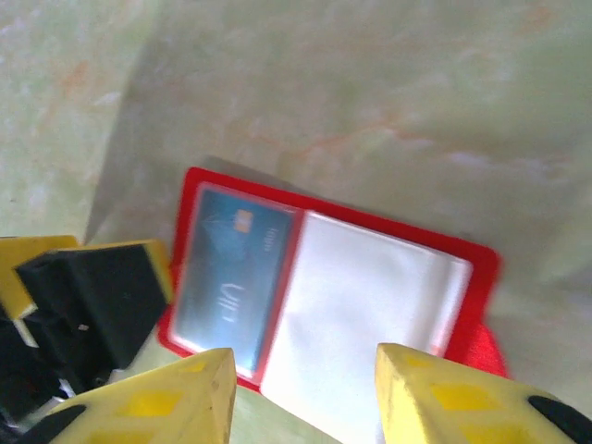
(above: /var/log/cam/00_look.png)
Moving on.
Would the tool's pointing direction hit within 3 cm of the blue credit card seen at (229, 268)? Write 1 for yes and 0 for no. 0
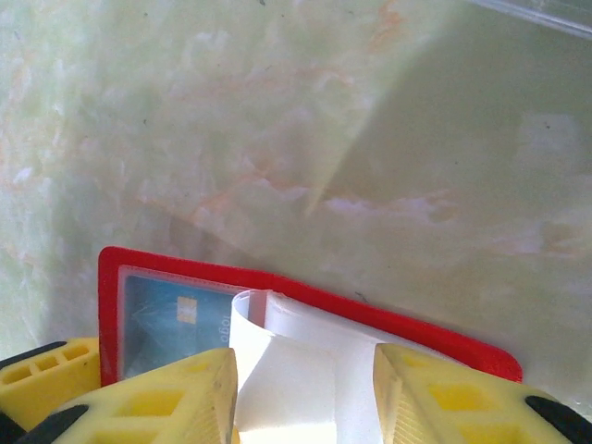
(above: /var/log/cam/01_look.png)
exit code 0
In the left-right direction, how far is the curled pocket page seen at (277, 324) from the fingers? Left by 0.9 cm.
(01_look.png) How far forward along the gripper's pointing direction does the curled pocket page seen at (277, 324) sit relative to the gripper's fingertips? 3.4 cm.
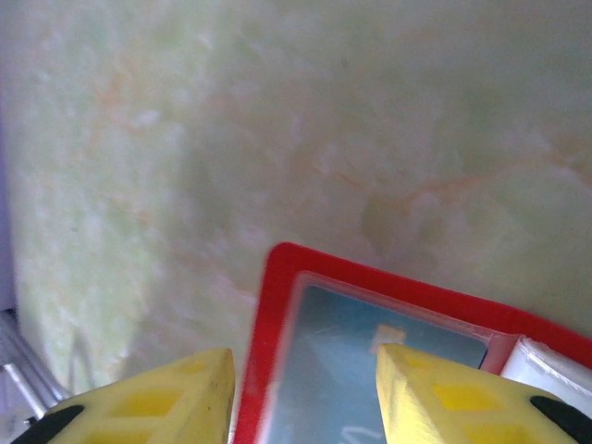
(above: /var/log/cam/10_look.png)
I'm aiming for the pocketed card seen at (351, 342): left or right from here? Right.
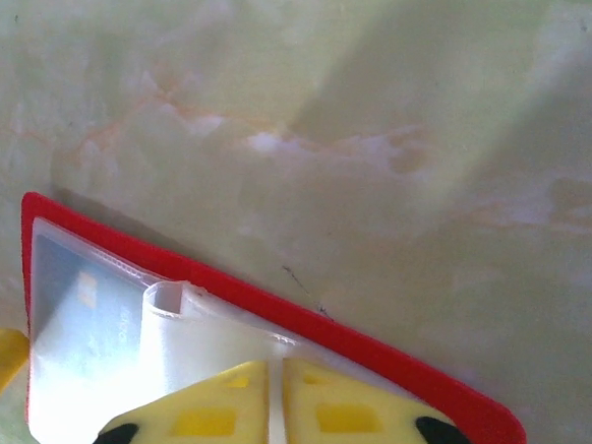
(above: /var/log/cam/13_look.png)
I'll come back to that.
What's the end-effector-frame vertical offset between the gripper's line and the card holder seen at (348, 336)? Up by 1.0 cm.
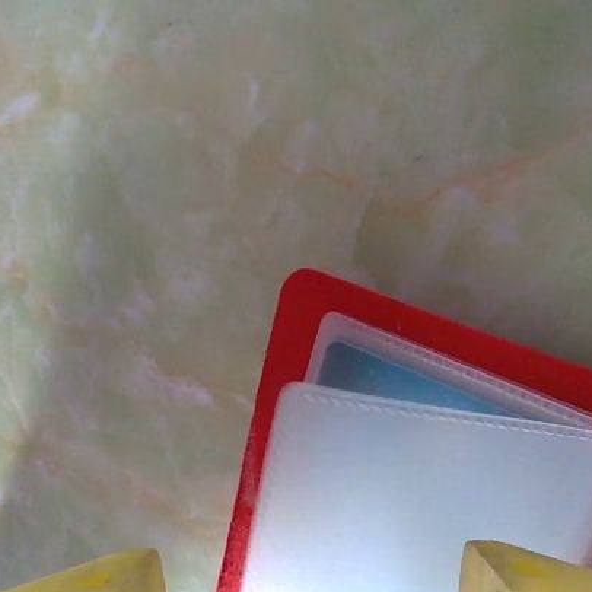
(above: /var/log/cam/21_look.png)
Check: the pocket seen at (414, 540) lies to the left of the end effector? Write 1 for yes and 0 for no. 0
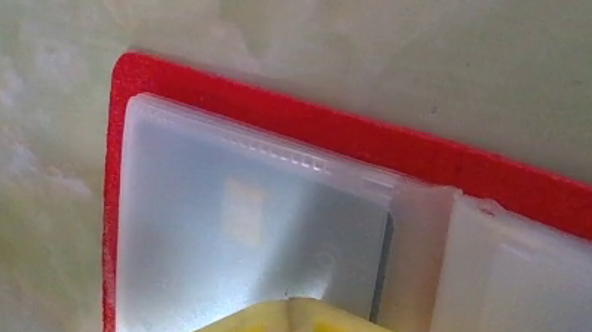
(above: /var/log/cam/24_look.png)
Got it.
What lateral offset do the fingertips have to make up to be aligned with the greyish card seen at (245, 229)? Left by 0.7 cm.
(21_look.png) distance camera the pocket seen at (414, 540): 11.9 cm.
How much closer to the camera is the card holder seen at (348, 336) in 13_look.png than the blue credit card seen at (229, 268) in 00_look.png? 10.8 cm.
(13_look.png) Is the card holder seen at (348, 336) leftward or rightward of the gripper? Right.
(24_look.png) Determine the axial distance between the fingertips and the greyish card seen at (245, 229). 1.3 cm.
